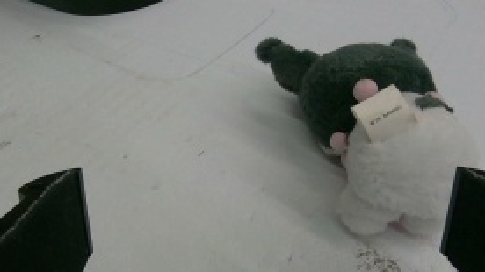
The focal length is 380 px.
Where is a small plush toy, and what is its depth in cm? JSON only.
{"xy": [380, 134], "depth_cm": 14.1}
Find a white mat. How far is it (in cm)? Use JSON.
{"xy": [143, 176], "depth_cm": 20.6}
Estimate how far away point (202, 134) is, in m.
0.226
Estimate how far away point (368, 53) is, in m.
0.175
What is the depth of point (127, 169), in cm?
21.2
